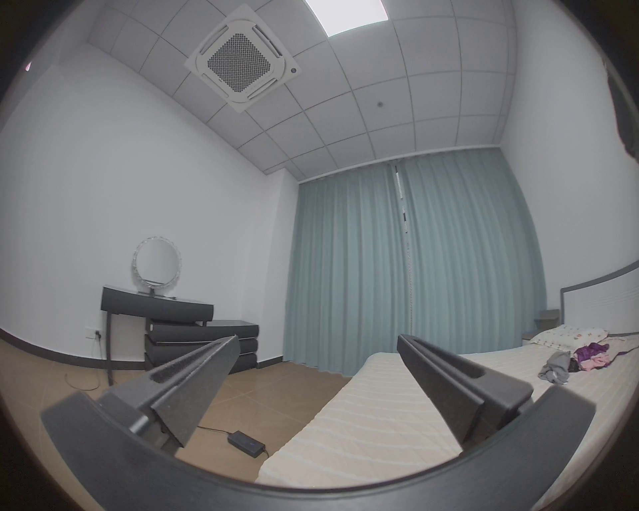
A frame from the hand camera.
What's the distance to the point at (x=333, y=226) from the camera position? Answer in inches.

95.0

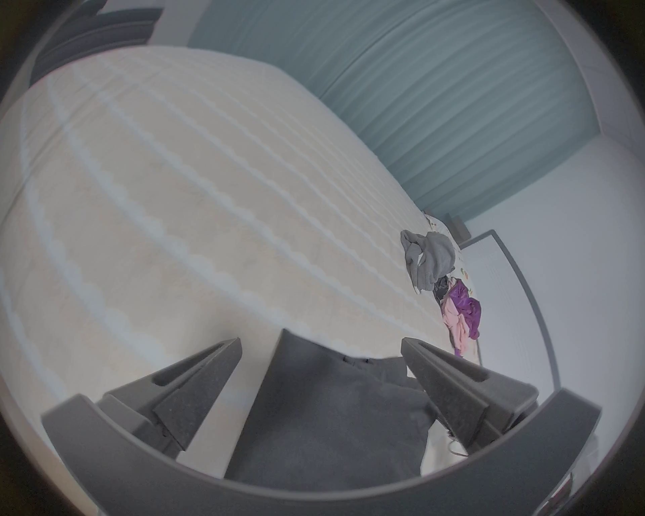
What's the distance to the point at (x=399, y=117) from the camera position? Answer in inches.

40.1

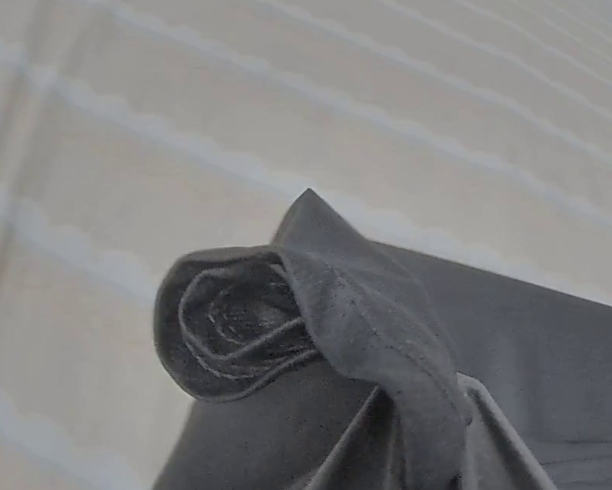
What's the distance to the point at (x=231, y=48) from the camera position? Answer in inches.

10.1

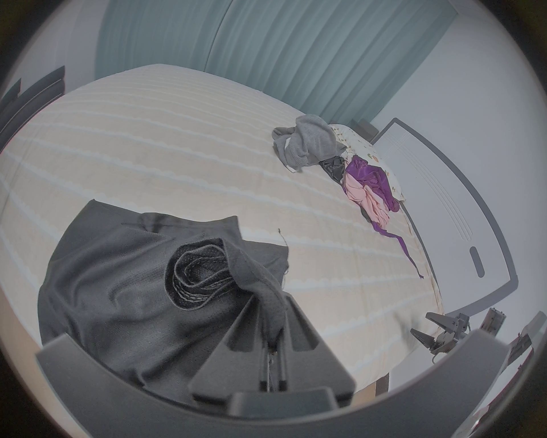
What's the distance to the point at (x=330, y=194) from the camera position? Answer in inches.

15.7

